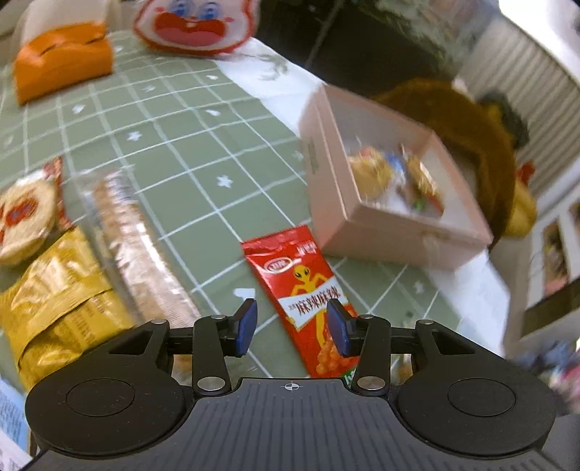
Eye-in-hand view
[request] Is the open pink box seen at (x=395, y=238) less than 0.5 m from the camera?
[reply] Yes.
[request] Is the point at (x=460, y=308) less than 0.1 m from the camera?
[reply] No.
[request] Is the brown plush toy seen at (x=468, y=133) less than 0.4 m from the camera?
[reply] No.
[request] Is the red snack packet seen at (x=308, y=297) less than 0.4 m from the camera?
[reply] Yes.
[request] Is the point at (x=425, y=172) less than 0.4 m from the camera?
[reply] Yes.
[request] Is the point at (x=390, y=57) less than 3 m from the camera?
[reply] Yes.
